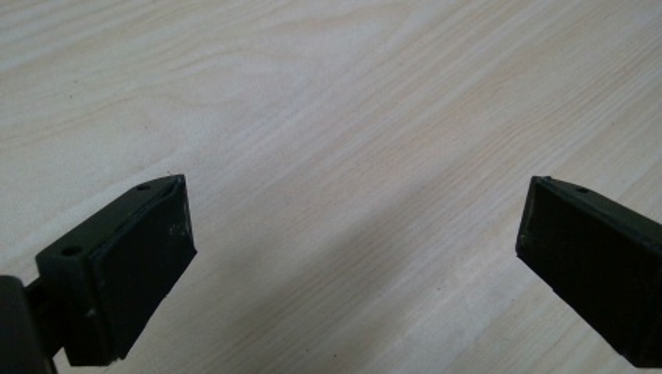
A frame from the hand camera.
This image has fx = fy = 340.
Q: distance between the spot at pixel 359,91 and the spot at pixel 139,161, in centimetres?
Going straight from the spot at pixel 359,91 to the spot at pixel 139,161 covers 9.4 centimetres.

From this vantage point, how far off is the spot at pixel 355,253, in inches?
The estimated depth of the spot at pixel 355,253 from the camera is 5.2 inches.

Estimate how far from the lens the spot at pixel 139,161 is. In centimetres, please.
Along the camera's viewing axis, the spot at pixel 139,161 is 12.7 centimetres out.

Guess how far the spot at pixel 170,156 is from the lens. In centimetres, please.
The distance from the camera to the spot at pixel 170,156 is 13.0 centimetres.

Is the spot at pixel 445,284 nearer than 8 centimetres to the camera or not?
No.

